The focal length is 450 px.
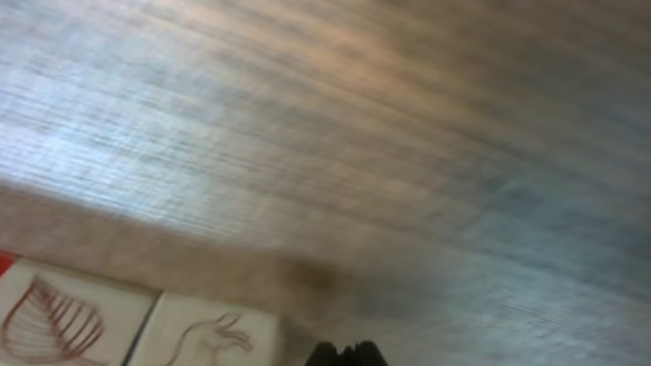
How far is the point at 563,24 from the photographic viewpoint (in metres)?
0.070

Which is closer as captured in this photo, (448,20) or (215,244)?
(448,20)

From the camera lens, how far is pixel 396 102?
0.257 ft

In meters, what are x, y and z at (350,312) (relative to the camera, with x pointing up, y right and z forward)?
(-0.031, 0.006, 0.105)

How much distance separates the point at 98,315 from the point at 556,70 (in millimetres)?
99

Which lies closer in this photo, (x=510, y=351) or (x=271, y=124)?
(x=271, y=124)

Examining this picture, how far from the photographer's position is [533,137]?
0.080m

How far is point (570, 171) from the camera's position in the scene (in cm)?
8.3

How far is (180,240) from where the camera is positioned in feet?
0.320

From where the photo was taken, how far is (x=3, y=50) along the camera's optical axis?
79 millimetres

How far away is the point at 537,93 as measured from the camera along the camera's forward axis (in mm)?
76

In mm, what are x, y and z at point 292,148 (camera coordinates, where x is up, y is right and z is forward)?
(6, -6, 85)

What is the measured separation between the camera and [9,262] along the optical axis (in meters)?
0.100

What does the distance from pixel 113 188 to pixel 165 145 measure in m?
0.016

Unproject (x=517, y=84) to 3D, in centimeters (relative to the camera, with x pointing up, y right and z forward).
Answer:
(1.7, 3.2, 7.5)

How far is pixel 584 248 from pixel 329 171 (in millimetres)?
56

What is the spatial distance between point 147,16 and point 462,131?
56 millimetres

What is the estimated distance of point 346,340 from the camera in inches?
4.33

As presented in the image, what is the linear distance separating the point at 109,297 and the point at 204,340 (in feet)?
0.075

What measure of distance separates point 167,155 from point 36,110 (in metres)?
0.024
